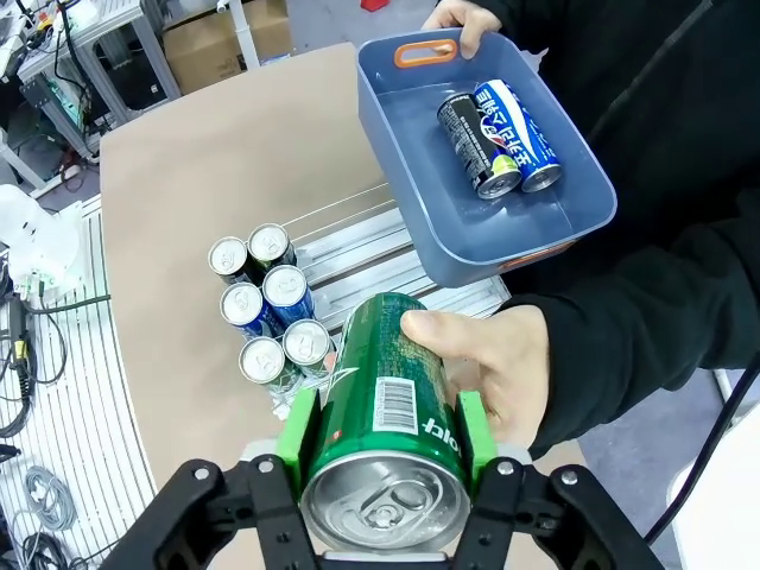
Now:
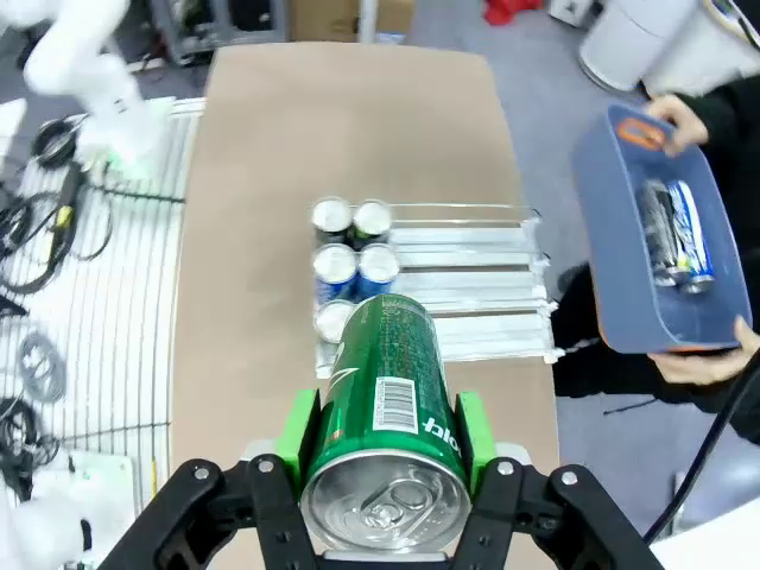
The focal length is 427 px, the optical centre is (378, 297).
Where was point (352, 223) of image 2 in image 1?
[248, 257]
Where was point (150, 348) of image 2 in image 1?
[134, 445]
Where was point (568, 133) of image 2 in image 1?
hidden
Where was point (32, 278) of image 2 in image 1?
[13, 417]
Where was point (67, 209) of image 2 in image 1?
[20, 342]
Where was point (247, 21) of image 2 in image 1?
[140, 99]
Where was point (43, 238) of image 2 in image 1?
[10, 376]
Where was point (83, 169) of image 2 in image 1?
[22, 299]
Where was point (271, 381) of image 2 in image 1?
[240, 439]
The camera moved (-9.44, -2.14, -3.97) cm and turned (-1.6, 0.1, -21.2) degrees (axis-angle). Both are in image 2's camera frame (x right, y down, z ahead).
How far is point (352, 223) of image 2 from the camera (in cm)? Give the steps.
Same point in image 1: (248, 257)
Lens distortion: small
Corrected for the turn = (248, 257) rotated by (1.6, -0.1, 21.2) degrees = (272, 200)
Parallax in x = 272 − 352 = -80 px
Pixels from centre = 272 − 378 = -106 px
Depth = (focal length × move right − pixels from centre × move ahead) / parallax = (427 × (-9.44) − (-106) × (-3.97)) / (-80) = (-4030.88 − 420.82) / (-80) = -4451.7 / (-80) = 55.6 cm
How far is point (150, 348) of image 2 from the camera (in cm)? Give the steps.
Same point in image 1: (134, 445)
Lens distortion: too large to triangulate
Depth ≈ 71.6 cm
